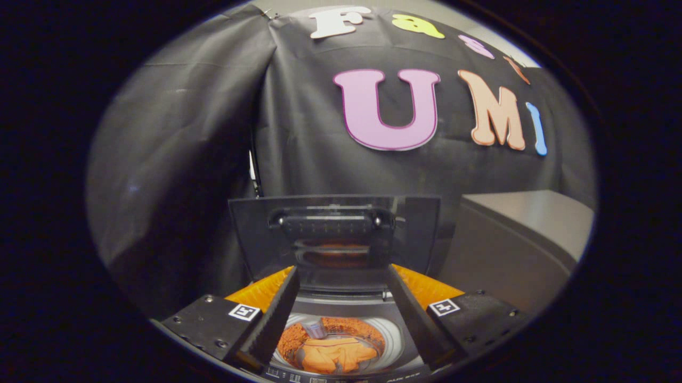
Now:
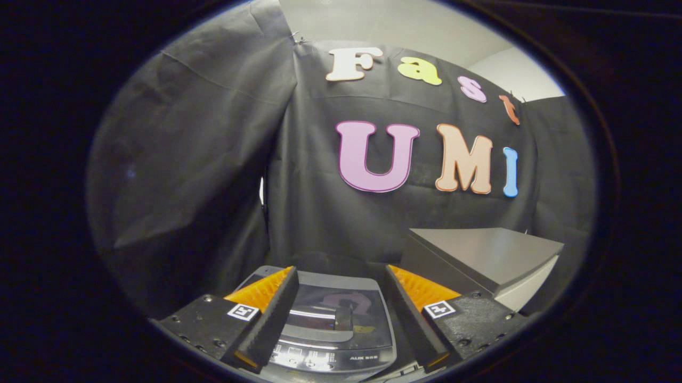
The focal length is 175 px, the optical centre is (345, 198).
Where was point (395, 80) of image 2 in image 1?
[393, 32]
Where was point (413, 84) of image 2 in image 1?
[415, 36]
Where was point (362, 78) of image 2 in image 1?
[354, 32]
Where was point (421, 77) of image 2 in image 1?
[422, 31]
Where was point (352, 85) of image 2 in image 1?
[344, 38]
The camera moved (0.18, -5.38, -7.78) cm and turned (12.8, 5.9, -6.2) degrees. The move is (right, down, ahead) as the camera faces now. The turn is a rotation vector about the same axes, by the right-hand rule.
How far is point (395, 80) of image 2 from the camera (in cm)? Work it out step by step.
Match in image 1: (393, 32)
Lens distortion: too large to triangulate
Estimated depth ≈ 51.6 cm
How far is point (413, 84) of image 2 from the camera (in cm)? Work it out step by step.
Match in image 1: (415, 36)
Lens distortion: too large to triangulate
Estimated depth ≈ 51.8 cm
